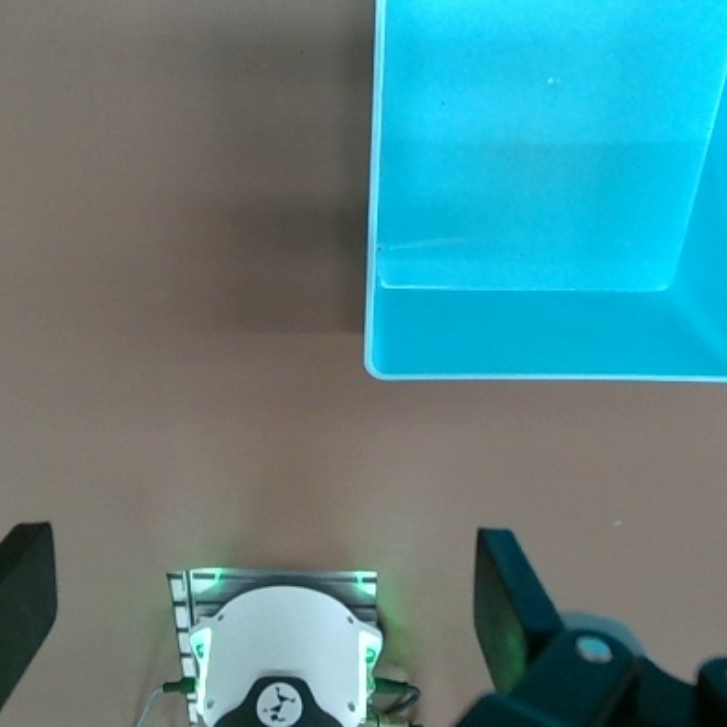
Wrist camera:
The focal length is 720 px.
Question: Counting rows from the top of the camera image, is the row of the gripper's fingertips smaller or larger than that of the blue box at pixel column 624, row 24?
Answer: The row number is larger for the gripper's fingertips.

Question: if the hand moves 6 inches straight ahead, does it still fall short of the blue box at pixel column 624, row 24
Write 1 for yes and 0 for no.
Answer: 1

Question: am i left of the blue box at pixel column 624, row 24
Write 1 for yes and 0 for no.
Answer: 1

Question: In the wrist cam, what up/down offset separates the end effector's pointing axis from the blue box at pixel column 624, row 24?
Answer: Target offset 7.4 inches up.

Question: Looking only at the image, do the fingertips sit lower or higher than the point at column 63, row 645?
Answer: The fingertips are higher in the image.

